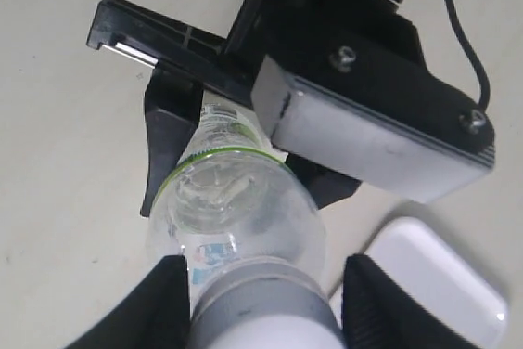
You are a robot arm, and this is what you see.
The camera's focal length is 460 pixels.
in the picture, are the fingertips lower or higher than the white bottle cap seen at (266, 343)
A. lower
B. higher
B.

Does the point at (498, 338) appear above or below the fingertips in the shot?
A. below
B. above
A.

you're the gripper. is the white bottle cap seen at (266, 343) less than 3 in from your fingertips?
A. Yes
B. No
A.

